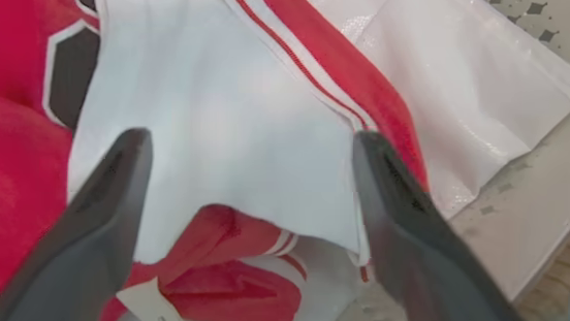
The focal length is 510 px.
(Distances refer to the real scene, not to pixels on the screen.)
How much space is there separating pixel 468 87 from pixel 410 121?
36 millimetres

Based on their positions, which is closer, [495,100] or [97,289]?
[97,289]

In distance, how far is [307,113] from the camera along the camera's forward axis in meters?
0.18

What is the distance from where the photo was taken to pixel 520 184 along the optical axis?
218mm

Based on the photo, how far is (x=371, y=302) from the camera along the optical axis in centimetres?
21.8

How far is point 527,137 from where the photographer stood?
8.91 inches

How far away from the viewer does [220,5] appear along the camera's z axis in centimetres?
19.0

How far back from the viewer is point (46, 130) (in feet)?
0.52

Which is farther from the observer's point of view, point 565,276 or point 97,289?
point 565,276

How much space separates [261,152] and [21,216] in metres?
0.08

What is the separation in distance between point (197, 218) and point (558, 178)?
0.14m

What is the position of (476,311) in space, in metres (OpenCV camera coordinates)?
(0.025, 0.020, 0.070)

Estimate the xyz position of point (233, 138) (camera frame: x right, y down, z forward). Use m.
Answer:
(-0.016, -0.008, 0.165)

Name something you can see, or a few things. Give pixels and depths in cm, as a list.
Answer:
- white sleeve (197,102): 16.7 cm

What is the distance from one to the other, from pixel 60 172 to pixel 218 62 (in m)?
0.07

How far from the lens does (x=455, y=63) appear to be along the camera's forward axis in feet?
0.77

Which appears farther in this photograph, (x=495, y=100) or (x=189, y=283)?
(x=495, y=100)

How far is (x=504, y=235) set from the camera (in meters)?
0.20
